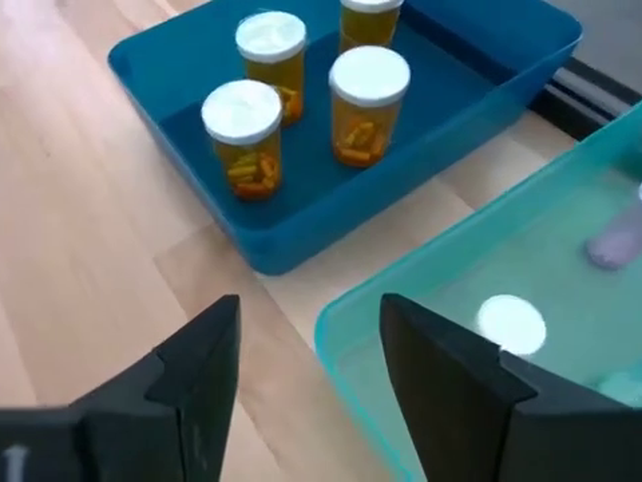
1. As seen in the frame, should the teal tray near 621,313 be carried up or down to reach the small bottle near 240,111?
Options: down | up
up
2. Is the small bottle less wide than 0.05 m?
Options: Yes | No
Yes
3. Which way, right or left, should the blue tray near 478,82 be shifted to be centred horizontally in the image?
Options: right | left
left
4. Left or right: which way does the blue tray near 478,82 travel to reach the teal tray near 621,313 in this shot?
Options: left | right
right
